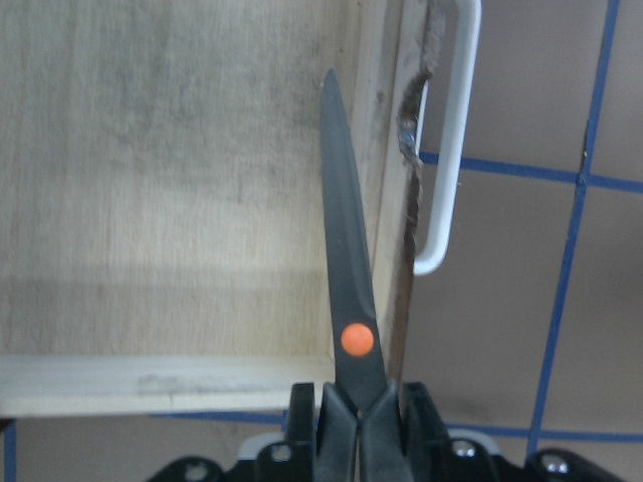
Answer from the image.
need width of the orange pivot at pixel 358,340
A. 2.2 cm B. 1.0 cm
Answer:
B. 1.0 cm
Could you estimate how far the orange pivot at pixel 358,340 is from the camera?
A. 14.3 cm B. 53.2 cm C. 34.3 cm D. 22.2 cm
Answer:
A. 14.3 cm
